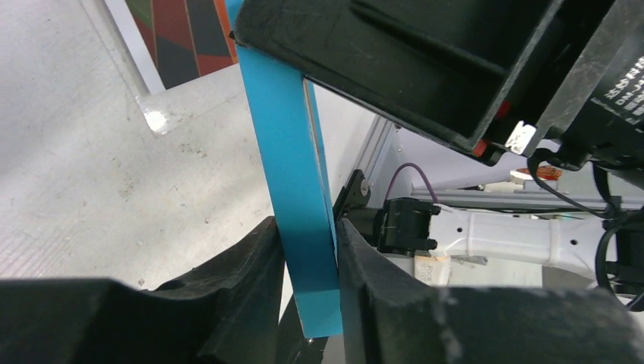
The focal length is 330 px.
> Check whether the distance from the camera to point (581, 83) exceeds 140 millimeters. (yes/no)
No.
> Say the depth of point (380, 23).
96 millimeters.
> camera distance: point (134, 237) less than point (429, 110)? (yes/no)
No.
